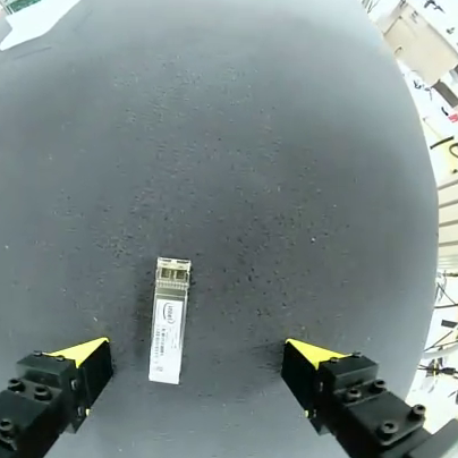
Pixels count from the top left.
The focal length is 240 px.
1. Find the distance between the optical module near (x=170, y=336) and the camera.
9.5 centimeters.
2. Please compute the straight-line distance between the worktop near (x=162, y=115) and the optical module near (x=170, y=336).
10.8 centimeters.
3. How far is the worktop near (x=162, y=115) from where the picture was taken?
10.9 centimeters.
